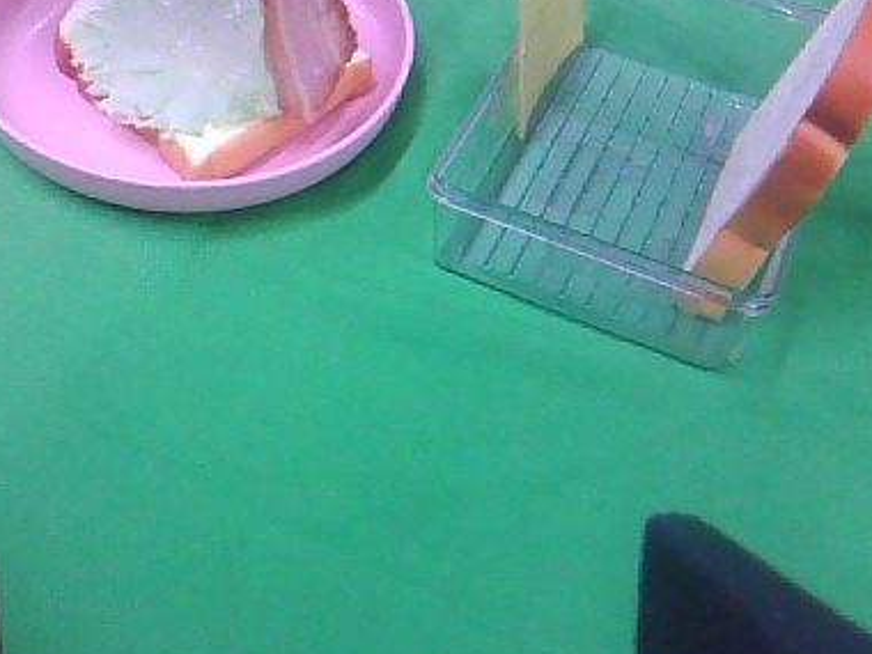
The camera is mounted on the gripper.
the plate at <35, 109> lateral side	left
